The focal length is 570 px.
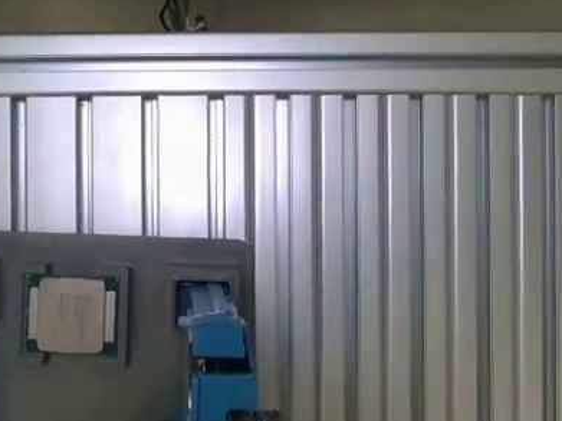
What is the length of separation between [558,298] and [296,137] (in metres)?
0.183

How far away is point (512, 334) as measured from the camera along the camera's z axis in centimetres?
35.4

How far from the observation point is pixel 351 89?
34.3 cm

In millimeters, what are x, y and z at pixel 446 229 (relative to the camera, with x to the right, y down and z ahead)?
(97, 11, 351)

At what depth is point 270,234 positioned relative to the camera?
336 millimetres

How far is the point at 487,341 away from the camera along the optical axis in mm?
354

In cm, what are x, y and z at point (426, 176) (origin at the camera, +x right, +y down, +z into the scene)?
(8.5, -2.1, 34.9)

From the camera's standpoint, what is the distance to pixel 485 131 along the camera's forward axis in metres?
0.358

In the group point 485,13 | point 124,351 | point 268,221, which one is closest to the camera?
point 124,351

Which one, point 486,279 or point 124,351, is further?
point 486,279

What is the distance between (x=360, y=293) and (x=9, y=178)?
0.219 meters

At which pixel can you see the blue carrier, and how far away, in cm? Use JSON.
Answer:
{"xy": [219, 381], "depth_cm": 17.4}

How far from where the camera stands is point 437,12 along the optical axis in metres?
1.203

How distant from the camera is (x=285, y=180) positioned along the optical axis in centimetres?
33.9

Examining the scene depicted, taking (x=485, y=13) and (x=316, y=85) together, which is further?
(x=485, y=13)

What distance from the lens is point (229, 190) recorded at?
334 millimetres

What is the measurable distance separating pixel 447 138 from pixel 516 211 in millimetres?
61

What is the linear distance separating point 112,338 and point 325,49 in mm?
208
